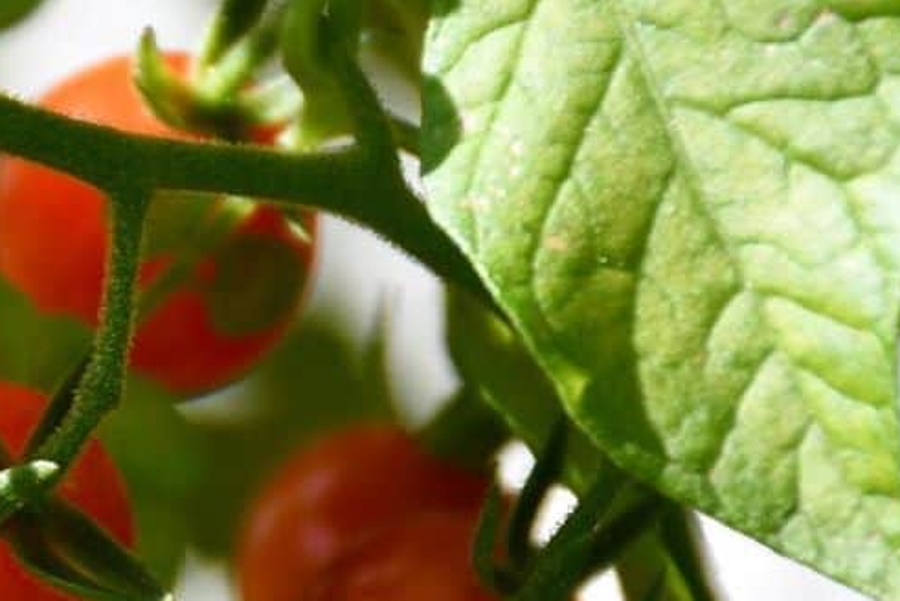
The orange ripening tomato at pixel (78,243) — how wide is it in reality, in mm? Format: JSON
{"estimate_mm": 28}
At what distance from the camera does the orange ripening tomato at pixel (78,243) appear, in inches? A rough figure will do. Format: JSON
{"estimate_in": 17}
